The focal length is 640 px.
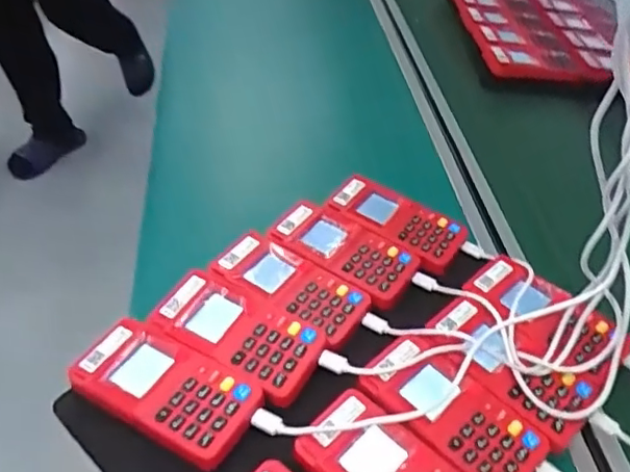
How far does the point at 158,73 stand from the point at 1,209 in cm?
71.0

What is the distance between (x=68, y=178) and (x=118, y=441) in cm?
114.6

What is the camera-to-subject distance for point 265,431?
15.58 inches

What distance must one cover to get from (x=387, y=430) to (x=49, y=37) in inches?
50.43

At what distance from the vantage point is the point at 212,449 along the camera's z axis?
0.376m

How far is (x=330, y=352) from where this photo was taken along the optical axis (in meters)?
0.433

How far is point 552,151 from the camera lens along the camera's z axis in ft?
2.871

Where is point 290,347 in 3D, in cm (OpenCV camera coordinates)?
(-1.7, 7.6, 43.0)

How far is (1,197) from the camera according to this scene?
1388mm

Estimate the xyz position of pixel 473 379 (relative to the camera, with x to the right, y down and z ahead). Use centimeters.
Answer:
(10.7, 9.7, 42.8)

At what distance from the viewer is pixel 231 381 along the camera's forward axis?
40.9cm

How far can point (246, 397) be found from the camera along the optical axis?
0.401m

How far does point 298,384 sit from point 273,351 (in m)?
0.028

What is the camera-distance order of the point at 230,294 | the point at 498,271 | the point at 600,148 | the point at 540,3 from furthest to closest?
the point at 540,3, the point at 498,271, the point at 230,294, the point at 600,148

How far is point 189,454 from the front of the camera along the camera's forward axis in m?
0.378

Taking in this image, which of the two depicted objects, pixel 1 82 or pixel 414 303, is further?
pixel 1 82

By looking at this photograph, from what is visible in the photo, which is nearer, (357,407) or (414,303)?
(357,407)

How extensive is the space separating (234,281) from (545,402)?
236 millimetres

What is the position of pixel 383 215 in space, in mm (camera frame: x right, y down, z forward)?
(59, -18, 550)

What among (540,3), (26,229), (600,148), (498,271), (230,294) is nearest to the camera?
(600,148)

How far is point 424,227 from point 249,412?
22.9 centimetres

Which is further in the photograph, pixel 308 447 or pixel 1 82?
pixel 1 82

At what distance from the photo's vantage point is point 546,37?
0.832 m
